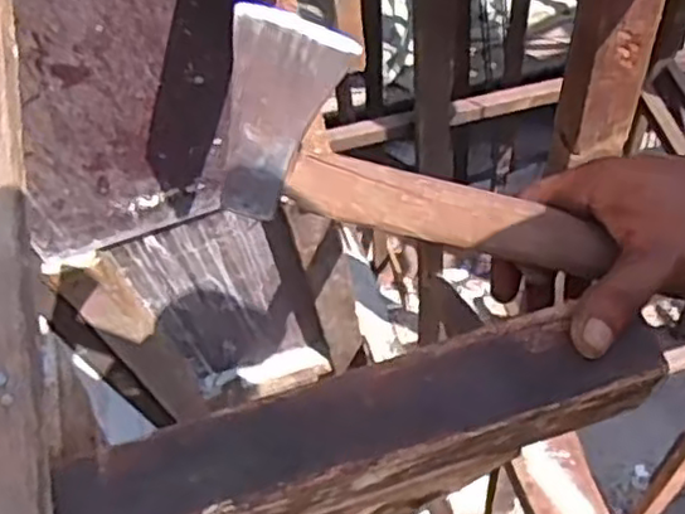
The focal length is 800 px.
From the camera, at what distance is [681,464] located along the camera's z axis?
2167mm

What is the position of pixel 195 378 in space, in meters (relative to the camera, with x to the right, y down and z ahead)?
(-0.275, 0.230, 1.539)

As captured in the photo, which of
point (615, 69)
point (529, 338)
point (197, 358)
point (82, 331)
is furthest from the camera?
point (197, 358)

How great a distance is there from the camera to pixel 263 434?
0.361 m

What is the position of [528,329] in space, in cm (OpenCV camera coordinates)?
(8.8, 3.4, 37.5)

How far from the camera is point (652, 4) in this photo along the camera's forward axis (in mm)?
725

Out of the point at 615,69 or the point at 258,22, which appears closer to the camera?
the point at 258,22

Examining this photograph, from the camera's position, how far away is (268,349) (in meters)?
1.561

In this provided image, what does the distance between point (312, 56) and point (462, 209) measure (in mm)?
106

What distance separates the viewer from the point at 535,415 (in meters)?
0.358

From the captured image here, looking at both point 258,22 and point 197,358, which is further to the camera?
point 197,358

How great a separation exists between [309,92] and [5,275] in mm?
167

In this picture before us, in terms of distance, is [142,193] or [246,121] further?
[142,193]

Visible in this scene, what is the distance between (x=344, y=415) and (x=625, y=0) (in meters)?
0.536

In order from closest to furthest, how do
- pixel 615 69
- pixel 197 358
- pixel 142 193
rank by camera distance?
1. pixel 615 69
2. pixel 142 193
3. pixel 197 358

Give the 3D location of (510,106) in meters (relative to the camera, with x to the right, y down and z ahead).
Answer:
(0.376, -0.336, 1.763)

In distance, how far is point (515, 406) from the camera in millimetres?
360

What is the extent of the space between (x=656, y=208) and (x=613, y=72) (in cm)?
46.1

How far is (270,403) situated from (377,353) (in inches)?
47.47

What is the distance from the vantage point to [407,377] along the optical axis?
0.368 m

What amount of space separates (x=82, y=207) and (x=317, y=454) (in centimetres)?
76.0

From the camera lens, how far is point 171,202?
107.6cm

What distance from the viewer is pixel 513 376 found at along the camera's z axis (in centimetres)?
36.7
